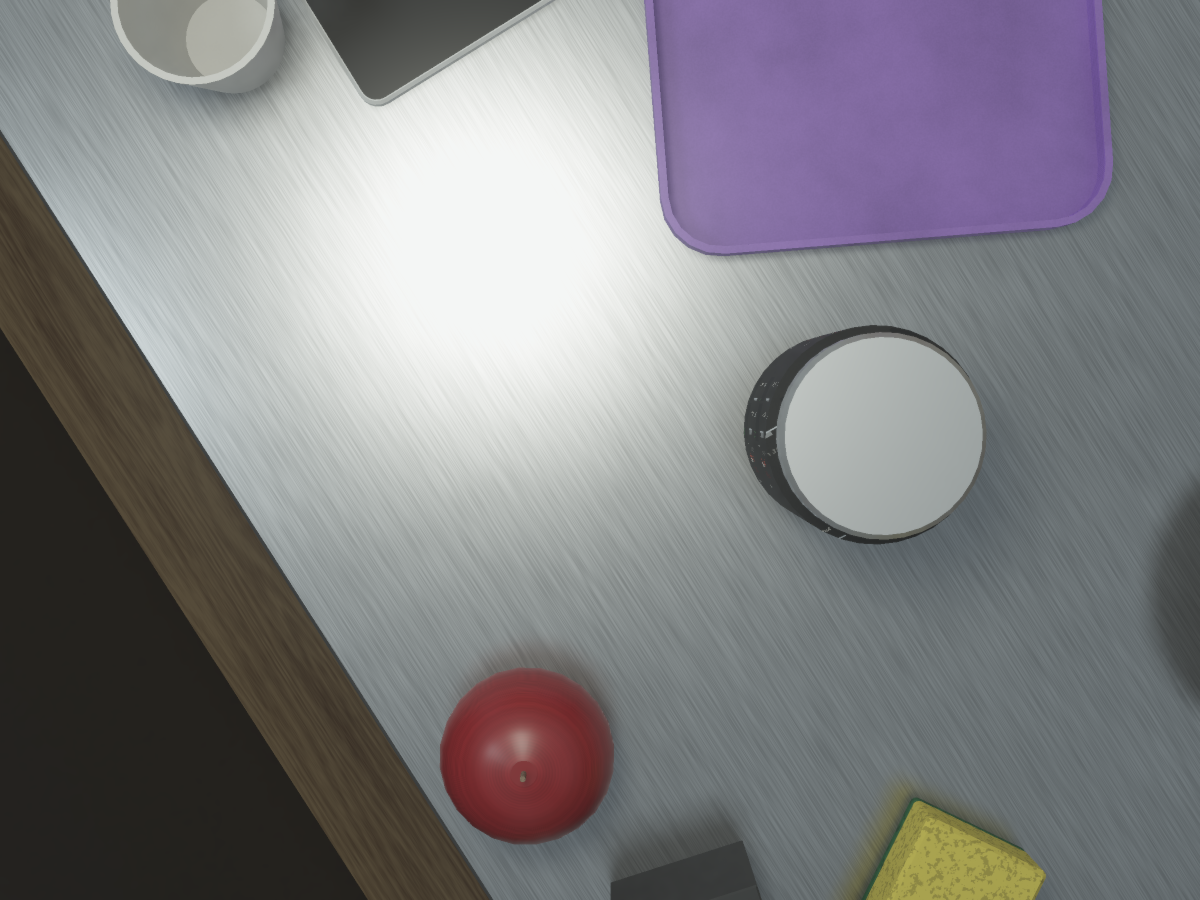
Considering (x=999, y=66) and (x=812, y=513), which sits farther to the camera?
(x=999, y=66)

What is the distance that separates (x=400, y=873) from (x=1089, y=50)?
116.9 centimetres

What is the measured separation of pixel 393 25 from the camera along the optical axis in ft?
2.541

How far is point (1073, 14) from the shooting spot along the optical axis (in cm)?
78.0

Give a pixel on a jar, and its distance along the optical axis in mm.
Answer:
(866, 433), 661 mm

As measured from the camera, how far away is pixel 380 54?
0.775 metres

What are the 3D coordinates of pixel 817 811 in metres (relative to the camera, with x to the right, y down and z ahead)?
(0.103, 0.172, 0.795)

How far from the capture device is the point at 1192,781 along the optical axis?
0.795m

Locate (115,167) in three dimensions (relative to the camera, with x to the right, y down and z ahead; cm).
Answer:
(-22.7, -13.2, 78.5)

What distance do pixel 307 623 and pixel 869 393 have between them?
3.623 ft

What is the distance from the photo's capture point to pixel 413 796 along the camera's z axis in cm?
167.8

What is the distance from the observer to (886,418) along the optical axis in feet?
2.167

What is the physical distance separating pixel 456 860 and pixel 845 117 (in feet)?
3.586

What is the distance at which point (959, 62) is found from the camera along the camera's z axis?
0.781 metres

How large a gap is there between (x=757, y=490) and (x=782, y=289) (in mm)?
95

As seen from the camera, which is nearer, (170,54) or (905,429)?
(905,429)

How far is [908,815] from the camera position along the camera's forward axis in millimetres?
786

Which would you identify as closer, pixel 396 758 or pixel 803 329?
pixel 803 329
